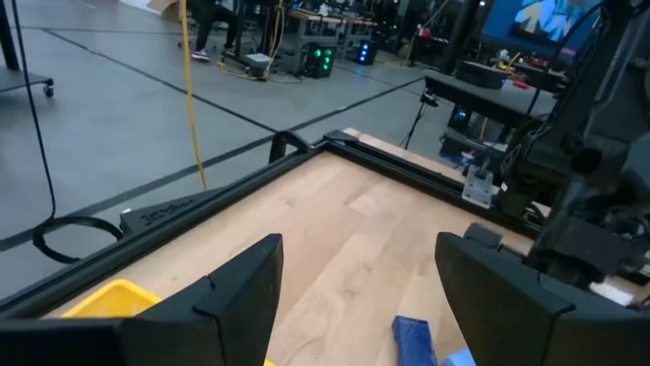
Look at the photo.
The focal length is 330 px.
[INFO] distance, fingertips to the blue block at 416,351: 24.2 centimetres
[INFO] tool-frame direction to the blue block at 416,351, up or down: down
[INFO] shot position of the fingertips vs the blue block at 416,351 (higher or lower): higher
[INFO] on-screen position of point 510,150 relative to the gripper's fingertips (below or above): above
